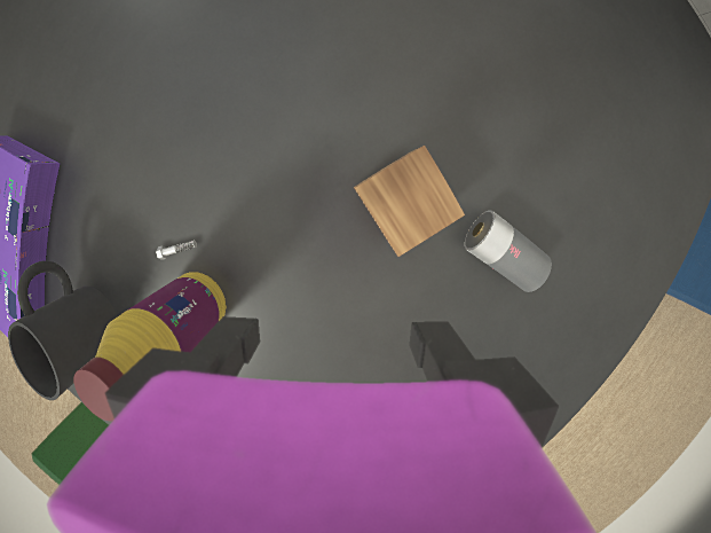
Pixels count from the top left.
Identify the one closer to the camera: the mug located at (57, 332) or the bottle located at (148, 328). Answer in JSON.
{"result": "bottle"}
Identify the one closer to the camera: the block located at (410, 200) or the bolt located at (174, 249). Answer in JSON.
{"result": "block"}
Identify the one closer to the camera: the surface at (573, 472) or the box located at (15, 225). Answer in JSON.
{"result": "box located at (15, 225)"}
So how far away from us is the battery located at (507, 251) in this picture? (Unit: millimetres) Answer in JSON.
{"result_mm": 197}
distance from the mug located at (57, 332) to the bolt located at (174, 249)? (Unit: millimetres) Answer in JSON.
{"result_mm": 120}
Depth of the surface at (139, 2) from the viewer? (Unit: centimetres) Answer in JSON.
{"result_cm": 16.7}
